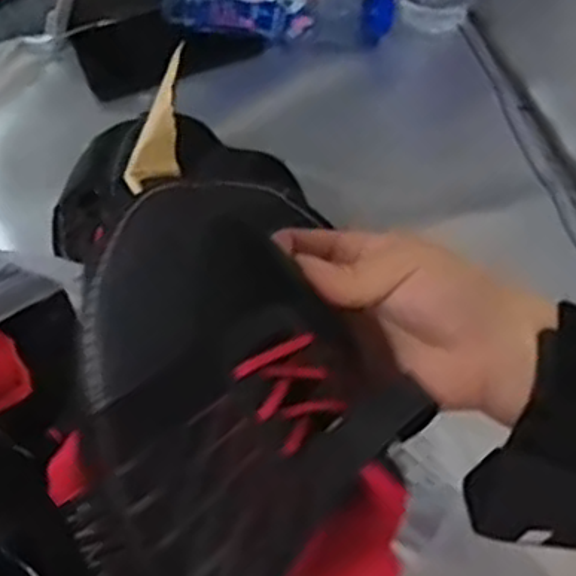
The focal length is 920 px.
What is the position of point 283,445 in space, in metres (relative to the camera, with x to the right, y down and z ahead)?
(-0.002, 0.055, 0.327)

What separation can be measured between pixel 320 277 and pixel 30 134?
0.50m

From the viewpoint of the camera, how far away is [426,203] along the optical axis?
0.79 m

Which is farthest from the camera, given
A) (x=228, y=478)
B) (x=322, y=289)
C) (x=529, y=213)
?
(x=529, y=213)

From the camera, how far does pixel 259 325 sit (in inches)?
13.64

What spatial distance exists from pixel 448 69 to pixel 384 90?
64mm

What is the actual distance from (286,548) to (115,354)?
0.09 metres

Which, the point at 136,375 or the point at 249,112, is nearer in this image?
the point at 136,375

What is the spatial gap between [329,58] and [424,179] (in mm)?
153

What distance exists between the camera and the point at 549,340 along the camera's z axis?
393 mm

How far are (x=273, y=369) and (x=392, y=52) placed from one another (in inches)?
22.60

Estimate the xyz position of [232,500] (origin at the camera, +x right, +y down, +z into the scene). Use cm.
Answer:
(-1.9, 7.1, 31.1)

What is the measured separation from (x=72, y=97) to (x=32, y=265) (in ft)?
0.91

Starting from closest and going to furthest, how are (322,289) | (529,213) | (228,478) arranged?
(228,478), (322,289), (529,213)

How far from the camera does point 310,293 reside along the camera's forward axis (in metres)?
0.38

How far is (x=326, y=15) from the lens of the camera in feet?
2.72

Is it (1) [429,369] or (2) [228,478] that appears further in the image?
(1) [429,369]

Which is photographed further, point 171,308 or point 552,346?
point 552,346

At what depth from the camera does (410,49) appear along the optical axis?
0.85 m

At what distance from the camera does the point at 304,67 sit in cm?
84.4

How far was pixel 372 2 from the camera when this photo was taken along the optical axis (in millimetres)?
838

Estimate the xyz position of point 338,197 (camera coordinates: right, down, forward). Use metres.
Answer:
(0.043, -0.078, 0.787)

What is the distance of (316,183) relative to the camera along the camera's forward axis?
2.593 ft
